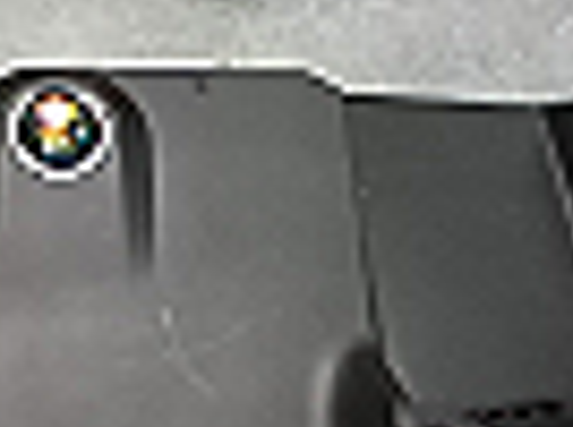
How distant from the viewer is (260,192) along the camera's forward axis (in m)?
0.481

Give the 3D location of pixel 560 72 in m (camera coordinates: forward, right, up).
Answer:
(0.922, 0.330, 0.170)

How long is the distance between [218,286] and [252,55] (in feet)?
1.392

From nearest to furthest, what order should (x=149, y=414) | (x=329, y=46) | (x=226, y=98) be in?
1. (x=149, y=414)
2. (x=226, y=98)
3. (x=329, y=46)

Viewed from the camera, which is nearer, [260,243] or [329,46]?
[260,243]

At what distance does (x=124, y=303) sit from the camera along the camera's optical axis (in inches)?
17.38

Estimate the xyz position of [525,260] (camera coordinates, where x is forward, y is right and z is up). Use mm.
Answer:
(541, 172, -33)

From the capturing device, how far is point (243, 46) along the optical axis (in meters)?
0.825

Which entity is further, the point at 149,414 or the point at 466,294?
the point at 466,294

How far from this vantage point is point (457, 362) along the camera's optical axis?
0.493m

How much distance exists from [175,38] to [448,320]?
444 millimetres

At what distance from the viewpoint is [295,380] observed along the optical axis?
43.6 centimetres

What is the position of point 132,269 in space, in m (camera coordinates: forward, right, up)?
(0.449, -0.085, -0.032)

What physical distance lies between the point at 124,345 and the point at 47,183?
0.102 m

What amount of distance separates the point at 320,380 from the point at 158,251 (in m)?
0.118

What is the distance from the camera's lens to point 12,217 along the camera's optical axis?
446 mm

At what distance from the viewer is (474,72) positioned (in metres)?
0.892

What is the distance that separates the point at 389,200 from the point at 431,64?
1.263ft

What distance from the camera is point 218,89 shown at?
503mm

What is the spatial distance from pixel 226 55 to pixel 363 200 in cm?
33.8

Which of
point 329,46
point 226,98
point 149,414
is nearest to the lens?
point 149,414

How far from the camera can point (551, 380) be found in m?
0.503

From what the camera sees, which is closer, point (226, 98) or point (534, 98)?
point (226, 98)
